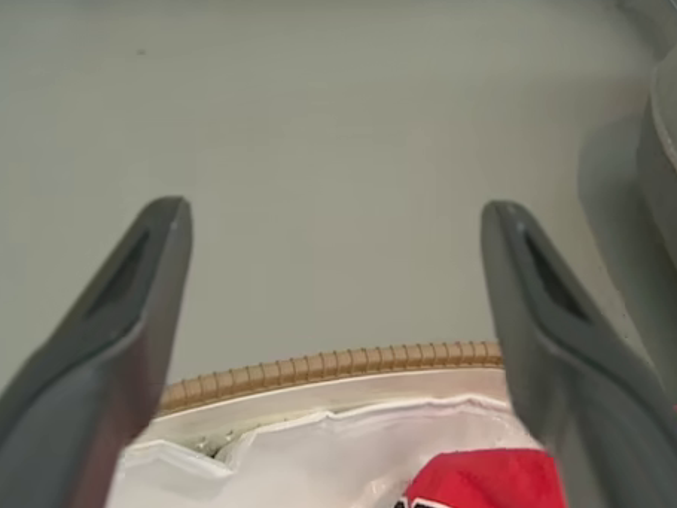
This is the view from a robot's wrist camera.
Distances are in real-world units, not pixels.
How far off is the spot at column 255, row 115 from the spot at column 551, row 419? About 50.6 centimetres.
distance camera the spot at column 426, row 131 About 60.4 centimetres.
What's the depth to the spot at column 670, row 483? About 6.8 centimetres.
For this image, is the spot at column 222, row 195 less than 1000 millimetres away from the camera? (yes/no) Yes.
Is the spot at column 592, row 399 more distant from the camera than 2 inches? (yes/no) Yes.
